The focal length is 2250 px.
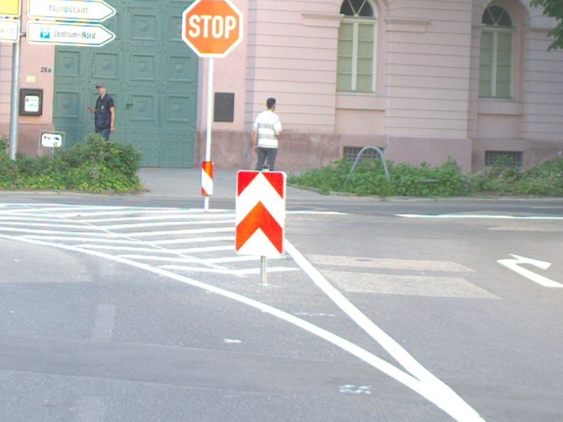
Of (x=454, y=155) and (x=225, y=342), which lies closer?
(x=225, y=342)

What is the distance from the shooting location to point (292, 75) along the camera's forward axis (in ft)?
162

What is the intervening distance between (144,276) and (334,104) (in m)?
29.2

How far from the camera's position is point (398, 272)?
23130mm

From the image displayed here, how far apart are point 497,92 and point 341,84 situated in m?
4.42

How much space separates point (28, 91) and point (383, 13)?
8818 millimetres

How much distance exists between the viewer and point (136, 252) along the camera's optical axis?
24.3 meters

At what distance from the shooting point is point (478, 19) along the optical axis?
51380 millimetres

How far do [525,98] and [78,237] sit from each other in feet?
92.3

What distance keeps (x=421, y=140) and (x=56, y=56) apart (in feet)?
28.7

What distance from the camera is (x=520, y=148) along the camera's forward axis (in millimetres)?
52585

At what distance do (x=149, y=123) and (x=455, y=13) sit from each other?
764 centimetres

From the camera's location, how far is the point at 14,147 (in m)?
42.2

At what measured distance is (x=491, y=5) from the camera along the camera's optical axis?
170 feet

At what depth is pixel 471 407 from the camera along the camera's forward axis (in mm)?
12255

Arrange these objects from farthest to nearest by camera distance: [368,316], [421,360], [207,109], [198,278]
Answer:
[207,109]
[198,278]
[368,316]
[421,360]

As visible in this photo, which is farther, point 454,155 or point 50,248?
point 454,155

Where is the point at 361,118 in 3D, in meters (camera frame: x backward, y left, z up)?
(-50.53, -1.80, 2.07)

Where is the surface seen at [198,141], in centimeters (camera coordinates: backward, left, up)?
(-4926, 182, 151)

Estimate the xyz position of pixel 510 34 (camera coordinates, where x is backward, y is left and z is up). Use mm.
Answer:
(-52966, -5401, 4127)

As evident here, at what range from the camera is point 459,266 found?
955 inches

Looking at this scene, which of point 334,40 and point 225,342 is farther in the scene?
point 334,40

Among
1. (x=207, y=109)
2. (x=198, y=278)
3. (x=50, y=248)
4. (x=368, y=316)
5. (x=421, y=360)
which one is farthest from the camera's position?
(x=207, y=109)
